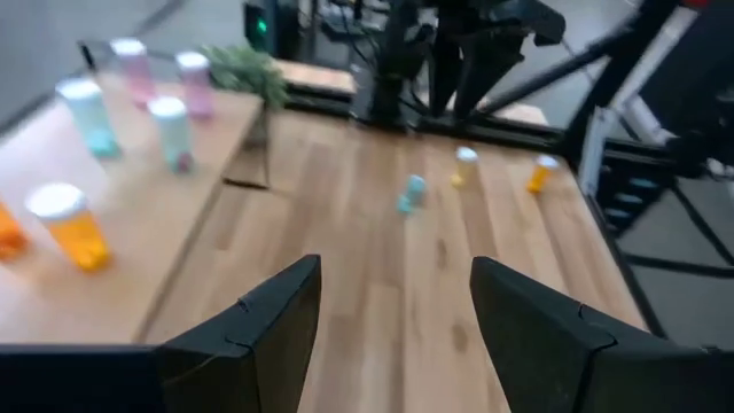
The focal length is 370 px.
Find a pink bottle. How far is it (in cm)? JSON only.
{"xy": [192, 61], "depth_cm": 35.8}
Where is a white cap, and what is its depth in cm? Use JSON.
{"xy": [57, 201], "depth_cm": 21.8}
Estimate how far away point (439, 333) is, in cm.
42.1
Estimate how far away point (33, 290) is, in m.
0.240
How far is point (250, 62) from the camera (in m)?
0.526
